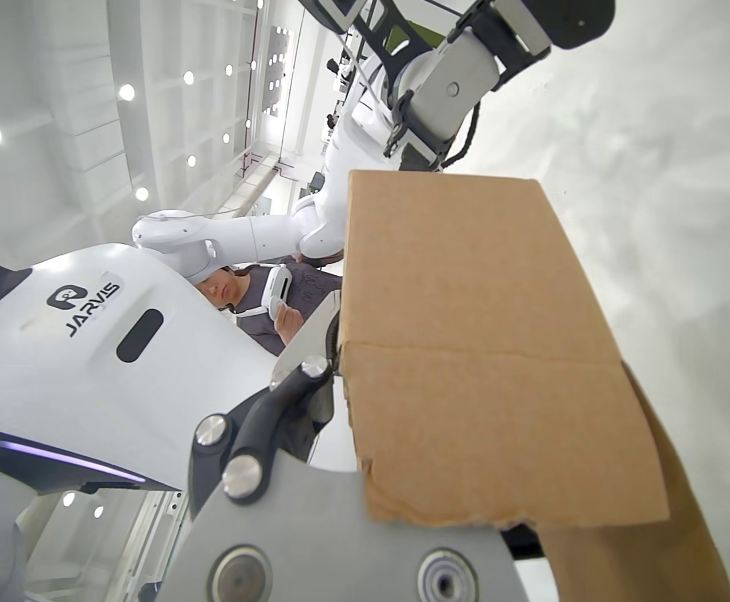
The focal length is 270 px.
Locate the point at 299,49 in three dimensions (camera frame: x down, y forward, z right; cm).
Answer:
(-506.1, 548.8, -128.5)

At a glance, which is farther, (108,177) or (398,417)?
(108,177)

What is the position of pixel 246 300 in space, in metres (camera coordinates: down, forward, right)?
(0.041, 0.890, -0.377)

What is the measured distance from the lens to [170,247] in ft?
1.456

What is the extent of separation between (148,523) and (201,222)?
588.7 cm

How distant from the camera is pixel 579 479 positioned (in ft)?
0.180

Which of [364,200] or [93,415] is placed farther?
[93,415]

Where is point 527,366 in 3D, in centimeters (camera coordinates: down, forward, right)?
(2.0, 6.8, 4.3)

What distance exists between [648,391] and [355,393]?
0.223 meters

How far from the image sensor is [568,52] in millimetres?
286

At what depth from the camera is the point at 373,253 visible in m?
0.091

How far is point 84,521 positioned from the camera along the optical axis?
348.8 centimetres

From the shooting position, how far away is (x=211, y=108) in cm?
515.6

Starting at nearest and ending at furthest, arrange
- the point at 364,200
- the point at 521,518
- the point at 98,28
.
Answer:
the point at 521,518, the point at 364,200, the point at 98,28

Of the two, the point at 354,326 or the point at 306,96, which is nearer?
the point at 354,326

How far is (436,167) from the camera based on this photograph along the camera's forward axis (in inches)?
7.53

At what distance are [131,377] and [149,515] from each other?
5824mm

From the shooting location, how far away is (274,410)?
0.071 meters

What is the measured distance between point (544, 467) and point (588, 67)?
0.393 metres

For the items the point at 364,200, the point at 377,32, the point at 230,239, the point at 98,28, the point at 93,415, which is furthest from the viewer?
the point at 98,28

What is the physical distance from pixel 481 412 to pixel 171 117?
6126 millimetres

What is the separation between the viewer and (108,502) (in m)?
3.650

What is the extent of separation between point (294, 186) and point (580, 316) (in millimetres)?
6892
